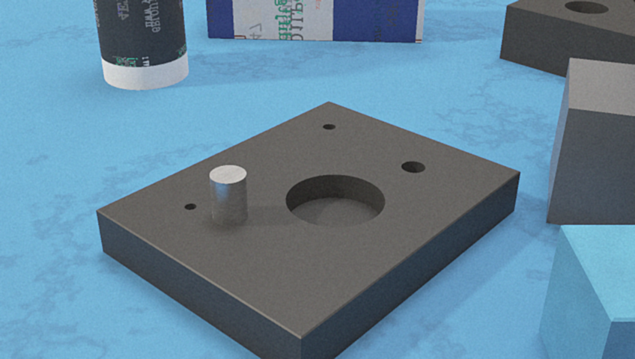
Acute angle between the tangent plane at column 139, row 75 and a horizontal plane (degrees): 90°
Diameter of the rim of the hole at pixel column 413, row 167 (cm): 1.1 centimeters
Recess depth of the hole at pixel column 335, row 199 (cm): 1.2 centimeters
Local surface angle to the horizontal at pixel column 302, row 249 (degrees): 0°
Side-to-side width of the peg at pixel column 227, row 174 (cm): 1.4 centimeters
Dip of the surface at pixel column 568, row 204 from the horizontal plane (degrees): 90°
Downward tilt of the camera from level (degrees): 30°
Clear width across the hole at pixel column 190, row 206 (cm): 0.5 centimeters
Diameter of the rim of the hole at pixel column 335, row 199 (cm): 4.2 centimeters
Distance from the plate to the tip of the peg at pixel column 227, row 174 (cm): 2.0 centimeters
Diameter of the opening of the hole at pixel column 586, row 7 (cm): 2.8 centimeters
